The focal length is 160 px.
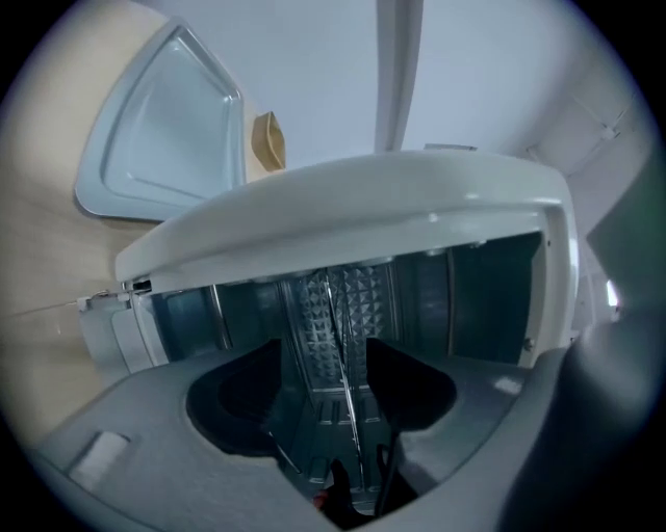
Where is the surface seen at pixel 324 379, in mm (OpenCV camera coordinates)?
(-10, 257, 301)

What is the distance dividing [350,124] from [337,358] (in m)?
1.338

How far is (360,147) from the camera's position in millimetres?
1088

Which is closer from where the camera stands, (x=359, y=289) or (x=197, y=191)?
(x=197, y=191)

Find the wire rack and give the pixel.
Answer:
[335,313]

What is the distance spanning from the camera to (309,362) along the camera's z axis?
0.975ft

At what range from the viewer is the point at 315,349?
298mm

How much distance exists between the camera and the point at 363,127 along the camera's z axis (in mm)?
920

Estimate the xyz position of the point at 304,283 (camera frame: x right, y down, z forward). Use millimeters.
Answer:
(-46, 36, 290)

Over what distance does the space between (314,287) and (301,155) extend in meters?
1.235

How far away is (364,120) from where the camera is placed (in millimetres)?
864

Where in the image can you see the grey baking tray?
[168, 126]

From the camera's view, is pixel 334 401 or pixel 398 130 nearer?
pixel 334 401

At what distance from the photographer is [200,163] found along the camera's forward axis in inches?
5.82

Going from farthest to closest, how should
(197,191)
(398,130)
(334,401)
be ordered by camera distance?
(398,130) > (334,401) > (197,191)

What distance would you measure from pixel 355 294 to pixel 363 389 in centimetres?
21.9

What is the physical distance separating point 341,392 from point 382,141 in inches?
60.39

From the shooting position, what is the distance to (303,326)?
294 millimetres

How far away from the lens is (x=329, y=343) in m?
0.297
